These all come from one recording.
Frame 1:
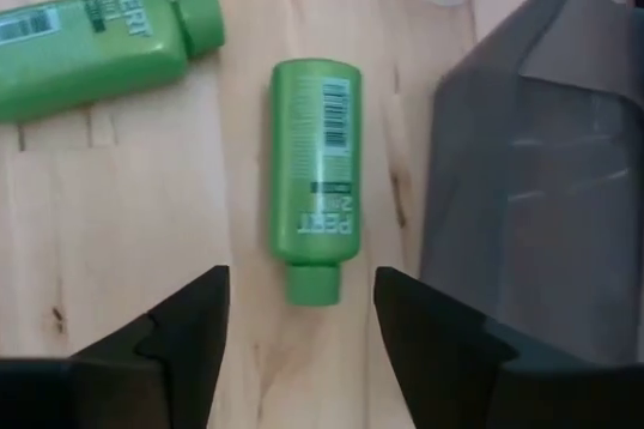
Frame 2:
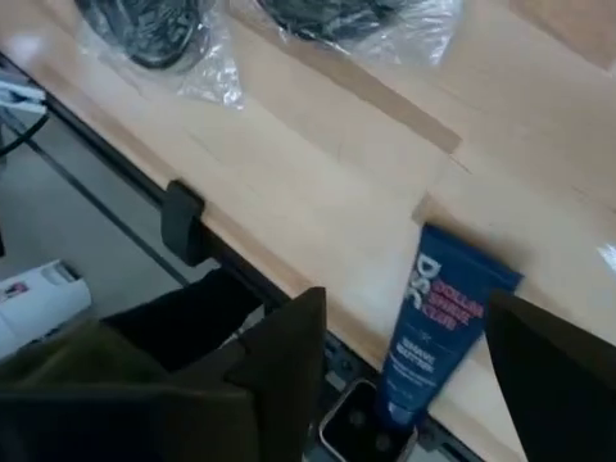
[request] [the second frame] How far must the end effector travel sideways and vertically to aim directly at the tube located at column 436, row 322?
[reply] 0.020 m to the right and 0.044 m down in the gripper's frame.
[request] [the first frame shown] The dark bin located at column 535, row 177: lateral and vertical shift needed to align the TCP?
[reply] Translate 0.118 m to the right and 0.008 m up.
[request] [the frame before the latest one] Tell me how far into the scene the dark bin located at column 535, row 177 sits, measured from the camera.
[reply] The depth is 0.184 m.
